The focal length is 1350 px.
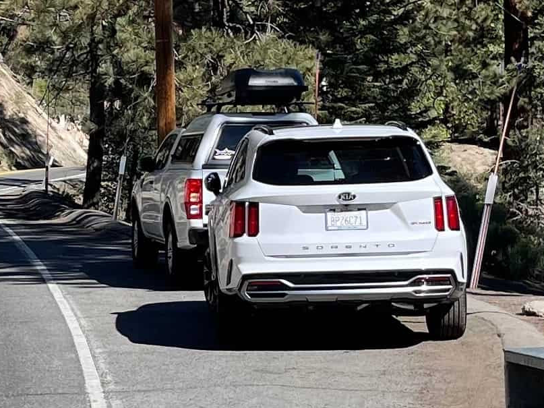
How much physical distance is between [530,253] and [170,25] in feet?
26.7

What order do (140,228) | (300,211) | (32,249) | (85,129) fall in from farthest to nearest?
(85,129)
(32,249)
(140,228)
(300,211)

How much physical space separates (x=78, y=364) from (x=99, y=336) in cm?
158

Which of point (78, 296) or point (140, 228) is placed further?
point (140, 228)

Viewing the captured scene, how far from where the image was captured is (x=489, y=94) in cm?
3143

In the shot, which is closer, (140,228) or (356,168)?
(356,168)

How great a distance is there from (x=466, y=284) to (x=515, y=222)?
18.2 m

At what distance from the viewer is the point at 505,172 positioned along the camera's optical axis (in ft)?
101

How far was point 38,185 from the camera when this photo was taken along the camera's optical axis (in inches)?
1906

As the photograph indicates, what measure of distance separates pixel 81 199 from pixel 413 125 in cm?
1071

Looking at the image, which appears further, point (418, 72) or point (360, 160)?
point (418, 72)

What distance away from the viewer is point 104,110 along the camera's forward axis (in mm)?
33861

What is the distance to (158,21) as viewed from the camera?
2320 cm

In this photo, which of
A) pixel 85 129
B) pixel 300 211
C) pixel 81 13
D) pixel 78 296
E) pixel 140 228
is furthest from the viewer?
pixel 85 129

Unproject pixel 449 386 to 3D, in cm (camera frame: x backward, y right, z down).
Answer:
(-1002, 129, 134)

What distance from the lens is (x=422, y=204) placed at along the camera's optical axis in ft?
38.1

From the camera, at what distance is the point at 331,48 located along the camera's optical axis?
3289cm

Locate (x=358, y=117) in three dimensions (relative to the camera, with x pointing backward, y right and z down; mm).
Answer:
(-34068, 2127, -2142)

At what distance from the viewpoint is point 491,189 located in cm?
1715

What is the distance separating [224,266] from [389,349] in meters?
1.61

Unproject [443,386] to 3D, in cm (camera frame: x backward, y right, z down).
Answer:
(-1005, 125, 134)

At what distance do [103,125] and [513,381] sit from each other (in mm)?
27316

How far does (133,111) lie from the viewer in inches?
1253
